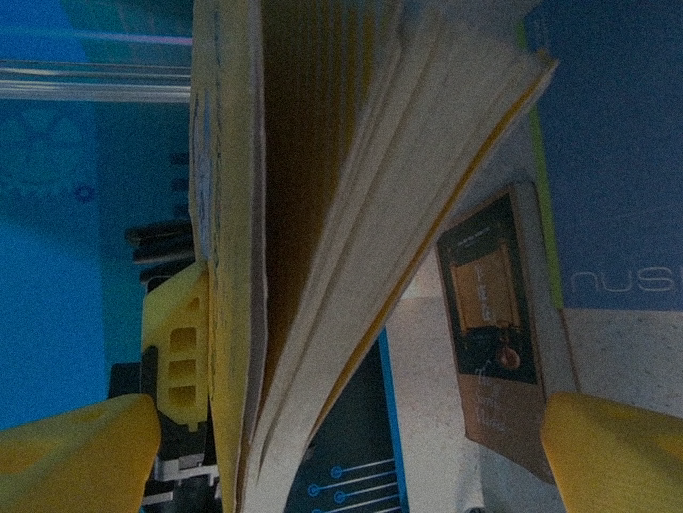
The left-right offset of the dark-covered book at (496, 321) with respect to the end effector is 12.3 centimeters to the right.
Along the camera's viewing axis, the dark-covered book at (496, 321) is 34.1 centimeters out.
